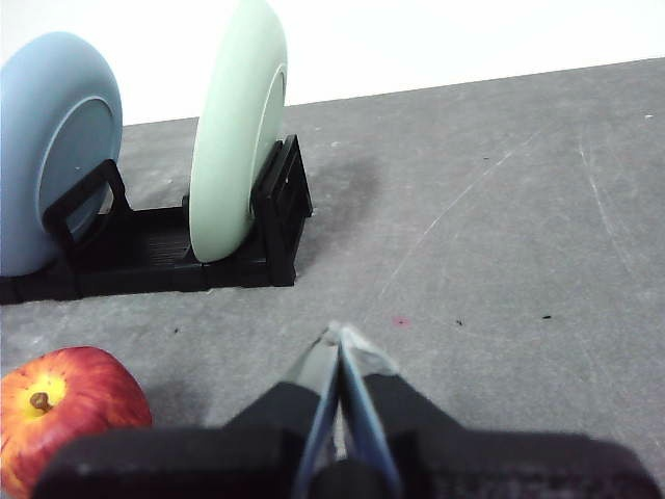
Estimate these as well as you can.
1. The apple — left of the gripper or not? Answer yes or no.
yes
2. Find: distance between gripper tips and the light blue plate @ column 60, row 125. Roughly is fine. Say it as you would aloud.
thirty centimetres
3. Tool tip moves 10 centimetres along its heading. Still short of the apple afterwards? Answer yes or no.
no
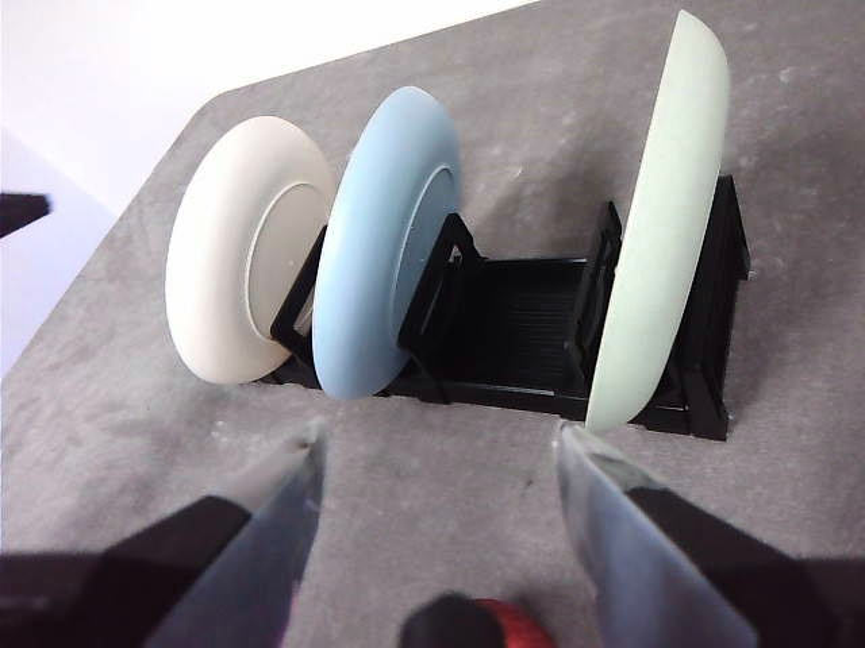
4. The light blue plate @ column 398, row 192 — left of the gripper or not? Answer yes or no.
yes
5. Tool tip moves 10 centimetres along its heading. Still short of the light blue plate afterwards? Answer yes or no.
yes
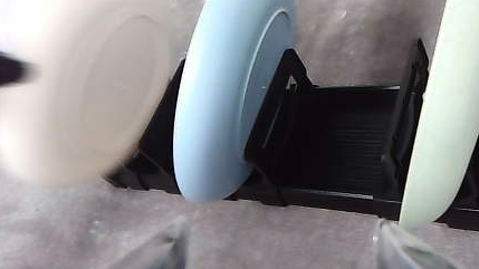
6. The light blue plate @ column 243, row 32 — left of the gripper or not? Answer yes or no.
yes
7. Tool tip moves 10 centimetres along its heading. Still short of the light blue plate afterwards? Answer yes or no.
yes
